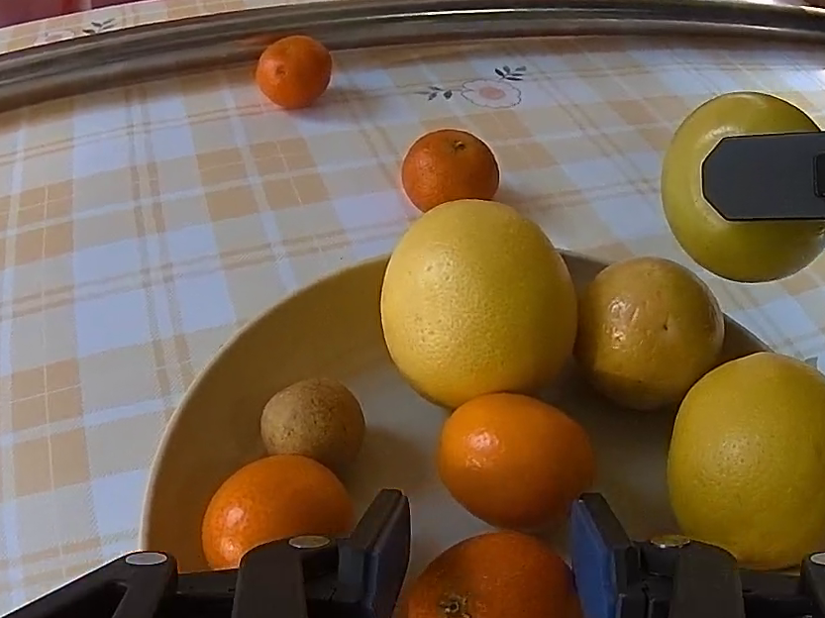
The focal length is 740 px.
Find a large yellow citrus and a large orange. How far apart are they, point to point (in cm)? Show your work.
Large yellow citrus: pixel (479, 300), depth ~ 18.7 cm
Large orange: pixel (512, 461), depth ~ 17.1 cm
Offset in the image plane ~ 3.9 cm
Depth offset = 18.7 - 17.1 = 1.6 cm
Straight-line distance = sqrt(offset in the image plane**2 + depth offset**2) = sqrt(3.9**2 + 1.6**2) = 4.2 cm
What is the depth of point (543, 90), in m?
0.376
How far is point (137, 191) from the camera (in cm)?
27.8
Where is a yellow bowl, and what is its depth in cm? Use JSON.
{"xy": [320, 331], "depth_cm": 21.4}
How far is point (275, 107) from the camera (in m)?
0.332
